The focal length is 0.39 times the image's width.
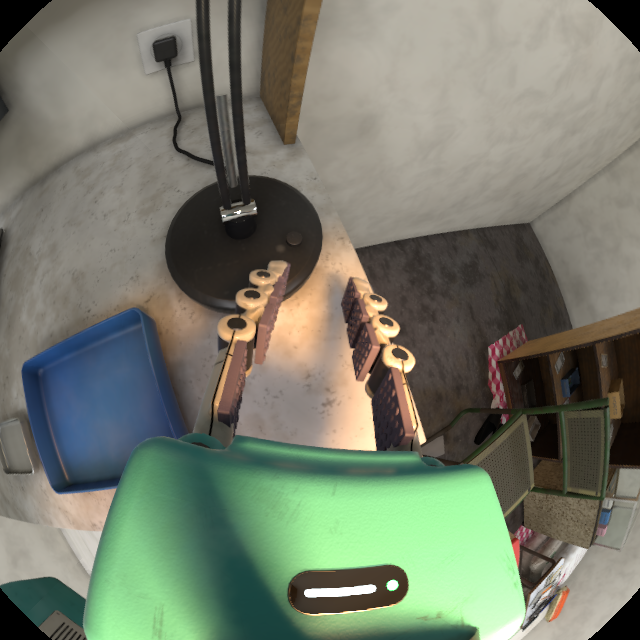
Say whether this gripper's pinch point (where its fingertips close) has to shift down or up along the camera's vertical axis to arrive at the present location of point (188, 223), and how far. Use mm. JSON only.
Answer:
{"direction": "up", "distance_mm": 87}

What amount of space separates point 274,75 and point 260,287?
13.65 inches

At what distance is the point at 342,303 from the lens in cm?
16.8

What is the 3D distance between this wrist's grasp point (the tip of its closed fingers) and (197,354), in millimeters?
138

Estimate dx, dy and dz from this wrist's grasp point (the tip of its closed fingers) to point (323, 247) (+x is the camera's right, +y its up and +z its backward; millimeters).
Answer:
(6, 65, -116)

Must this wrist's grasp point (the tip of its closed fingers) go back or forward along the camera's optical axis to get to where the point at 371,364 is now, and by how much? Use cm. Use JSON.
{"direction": "back", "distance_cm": 4.1}

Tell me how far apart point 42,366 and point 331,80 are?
2.144 ft

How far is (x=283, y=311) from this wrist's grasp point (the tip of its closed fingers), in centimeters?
9.6

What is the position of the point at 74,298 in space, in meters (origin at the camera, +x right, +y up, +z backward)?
(-0.292, 0.026, -0.197)

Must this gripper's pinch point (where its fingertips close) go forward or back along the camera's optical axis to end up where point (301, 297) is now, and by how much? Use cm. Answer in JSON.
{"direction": "forward", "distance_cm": 9.7}

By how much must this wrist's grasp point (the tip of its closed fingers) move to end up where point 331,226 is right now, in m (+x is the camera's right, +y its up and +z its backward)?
(0.015, 0.094, -0.124)

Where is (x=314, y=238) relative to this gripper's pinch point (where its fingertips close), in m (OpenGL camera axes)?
(-0.003, 0.069, -0.096)

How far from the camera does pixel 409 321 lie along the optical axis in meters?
1.183

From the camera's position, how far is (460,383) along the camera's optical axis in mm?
1156

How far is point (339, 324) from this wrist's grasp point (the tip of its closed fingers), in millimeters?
101

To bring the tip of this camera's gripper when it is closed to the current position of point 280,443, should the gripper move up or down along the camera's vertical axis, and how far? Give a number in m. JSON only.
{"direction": "down", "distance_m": 0.039}

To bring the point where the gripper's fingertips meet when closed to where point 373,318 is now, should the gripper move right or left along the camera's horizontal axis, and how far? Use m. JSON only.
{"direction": "right", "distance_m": 0.028}

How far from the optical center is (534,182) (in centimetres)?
93.6

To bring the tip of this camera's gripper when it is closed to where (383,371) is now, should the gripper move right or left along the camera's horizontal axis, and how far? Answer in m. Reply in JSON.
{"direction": "right", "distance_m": 0.028}

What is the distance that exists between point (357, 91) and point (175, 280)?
520mm
